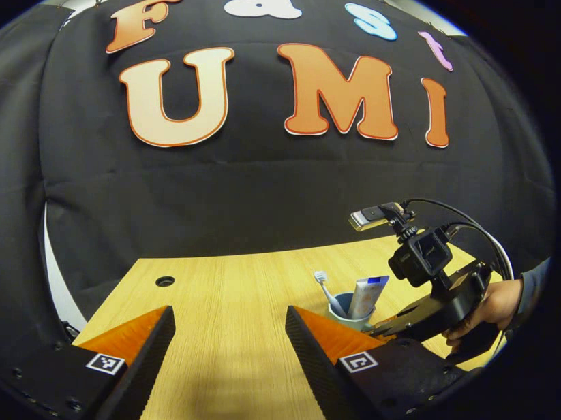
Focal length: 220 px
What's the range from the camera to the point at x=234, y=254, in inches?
About 27.1 in.
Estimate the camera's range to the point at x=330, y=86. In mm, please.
About 511 mm.
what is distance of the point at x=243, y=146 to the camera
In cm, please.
About 55.2 cm.
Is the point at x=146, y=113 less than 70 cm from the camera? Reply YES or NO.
YES.
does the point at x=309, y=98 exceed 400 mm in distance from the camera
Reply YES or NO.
YES.
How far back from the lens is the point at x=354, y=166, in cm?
About 63.9 cm.
